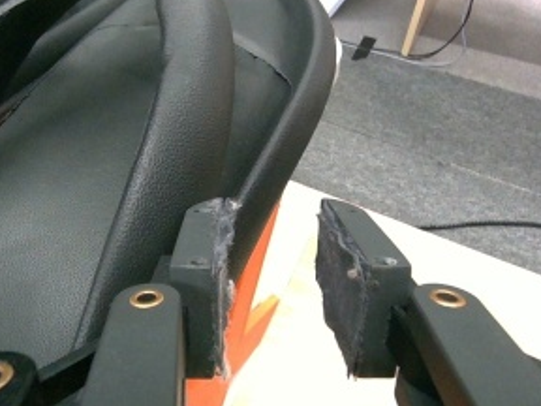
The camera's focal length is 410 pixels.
Q1. Is the separation between the black sandal at [76, 156] and the camera under 10 inches? (Y/N)
A1. Y

Q2. Could you check if pixel [423, 91] is closer to the camera than 80 inches? (Y/N)
A2. Y

Q3. need distance the black sandal at [76, 156] to pixel [282, 374]
Report lengths in inches. Roughly is fine.
A3. approx. 8 inches

Q4. what depth is pixel [282, 374] at
Report lengths in inches. Roughly is fine.
A4. approx. 11 inches

